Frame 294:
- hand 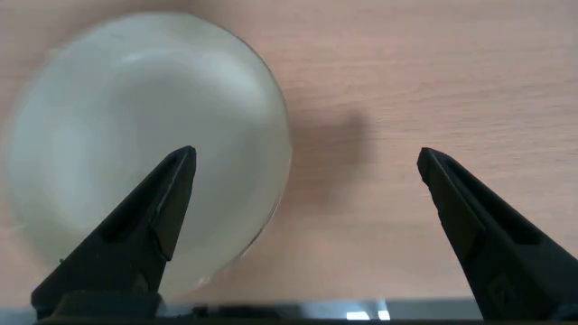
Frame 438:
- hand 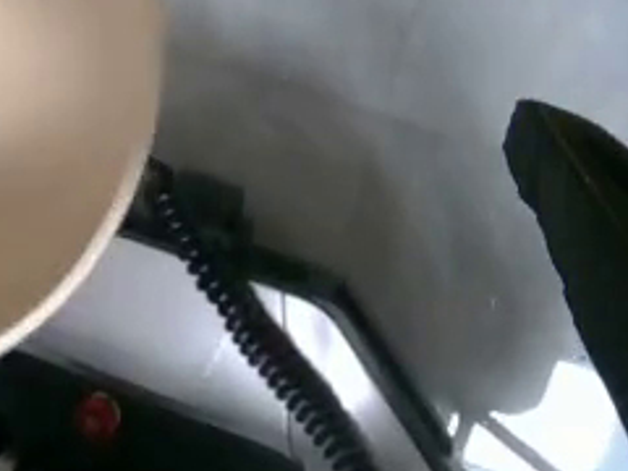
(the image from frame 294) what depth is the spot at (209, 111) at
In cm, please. roughly 17.0 cm
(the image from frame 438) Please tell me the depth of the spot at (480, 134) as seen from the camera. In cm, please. roughly 68.6 cm
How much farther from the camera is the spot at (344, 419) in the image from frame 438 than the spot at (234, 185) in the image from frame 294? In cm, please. 35.4 cm
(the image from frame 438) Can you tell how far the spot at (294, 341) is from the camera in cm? roughly 50.6 cm
